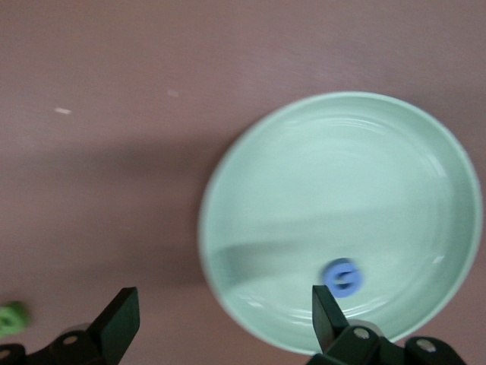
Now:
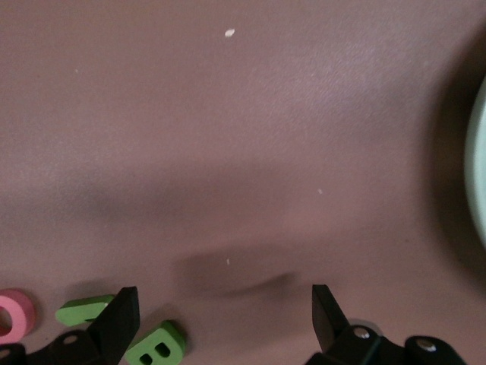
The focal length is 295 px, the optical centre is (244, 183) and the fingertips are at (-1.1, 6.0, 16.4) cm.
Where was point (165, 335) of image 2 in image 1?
[5, 313]
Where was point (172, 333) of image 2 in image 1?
[13, 311]
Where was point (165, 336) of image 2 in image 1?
[5, 313]
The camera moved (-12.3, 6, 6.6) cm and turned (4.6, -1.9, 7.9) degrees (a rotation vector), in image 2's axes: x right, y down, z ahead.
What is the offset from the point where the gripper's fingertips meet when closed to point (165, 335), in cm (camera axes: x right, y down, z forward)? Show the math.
In image 1: (5, 313)
Lens distortion: small
With the camera's turn undone = (5, 313) rotated by (-4.6, 1.9, -7.9) degrees = (33, 371)
Disparity in x = 33 - 165 = -132 px
Pixels from centre = 33 - 244 = -211 px
Depth = (focal length * move right - pixels from centre * move ahead) / disparity = (295 * (-12.3) - (-211) * 6.6) / (-132) = (-3628.5 - (-1392.6)) / (-132) = -2235.9 / (-132) = 16.9 cm
Right of the camera = (x - centre x) * depth / focal length = (165 - 244) * 16.9 / 295 = -4.5 cm
Down from the camera = (y - centre y) * depth / focal length = (335 - 183) * 16.9 / 295 = 8.7 cm
Offset = (right, down, depth) - fingertips = (-4.5, 8.7, 16.9) - (-1.1, 6.0, 16.4) = (-3.4, 2.7, 0.5) cm
Between the fingers? no
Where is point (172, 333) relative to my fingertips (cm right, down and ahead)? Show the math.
In image 1: (13, 311)
Lens distortion: small
With the camera's turn undone = (13, 311) rotated by (-4.6, 1.9, -7.9) degrees = (40, 368)
Disparity in x = 40 - 172 = -132 px
Pixels from centre = 40 - 244 = -204 px
Depth = (focal length * move right - pixels from centre * move ahead) / disparity = (295 * (-12.3) - (-204) * 6.6) / (-132) = (-3628.5 - (-1346.4)) / (-132) = -2282.1 / (-132) = 17.3 cm
Right of the camera = (x - centre x) * depth / focal length = (172 - 244) * 17.3 / 295 = -4.2 cm
Down from the camera = (y - centre y) * depth / focal length = (333 - 183) * 17.3 / 295 = 8.8 cm
Offset = (right, down, depth) - fingertips = (-4.2, 8.8, 17.3) - (-1.1, 6.0, 16.4) = (-3.1, 2.8, 0.9) cm
Between the fingers? no
